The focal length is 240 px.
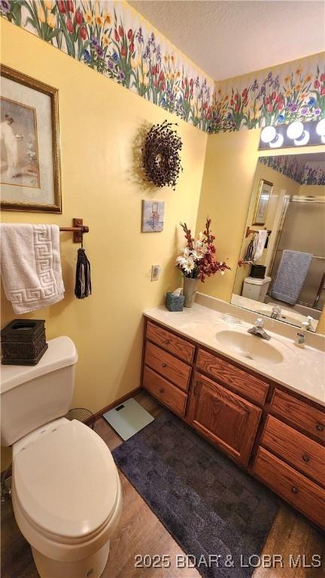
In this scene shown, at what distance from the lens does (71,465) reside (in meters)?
0.94

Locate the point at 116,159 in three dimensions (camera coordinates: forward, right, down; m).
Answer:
(1.29, -0.25, -0.70)

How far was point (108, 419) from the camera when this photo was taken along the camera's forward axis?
1700 mm

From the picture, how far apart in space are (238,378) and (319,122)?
1478mm

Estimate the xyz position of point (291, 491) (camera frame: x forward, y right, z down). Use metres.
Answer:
(1.21, 0.66, 1.03)

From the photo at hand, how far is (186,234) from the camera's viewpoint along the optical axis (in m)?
1.84

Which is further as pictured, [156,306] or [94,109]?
[156,306]

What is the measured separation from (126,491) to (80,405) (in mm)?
552

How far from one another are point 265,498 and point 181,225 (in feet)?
5.85

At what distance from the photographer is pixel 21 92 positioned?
914 millimetres

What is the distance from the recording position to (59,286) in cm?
113

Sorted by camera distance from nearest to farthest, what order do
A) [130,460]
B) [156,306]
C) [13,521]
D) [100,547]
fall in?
[100,547], [13,521], [130,460], [156,306]

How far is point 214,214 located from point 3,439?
5.98ft

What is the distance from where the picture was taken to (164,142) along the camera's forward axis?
1.39 meters

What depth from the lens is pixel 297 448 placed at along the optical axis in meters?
1.15

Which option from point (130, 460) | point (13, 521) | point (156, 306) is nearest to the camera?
point (13, 521)

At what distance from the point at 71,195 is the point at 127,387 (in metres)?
1.44

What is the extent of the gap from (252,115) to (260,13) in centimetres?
49

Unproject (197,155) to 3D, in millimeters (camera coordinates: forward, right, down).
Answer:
(1735, 257, -980)

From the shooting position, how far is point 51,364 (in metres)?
1.07

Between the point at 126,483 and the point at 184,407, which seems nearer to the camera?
the point at 126,483

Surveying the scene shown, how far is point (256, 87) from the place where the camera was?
58.4 inches

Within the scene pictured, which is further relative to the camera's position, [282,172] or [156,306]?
[156,306]
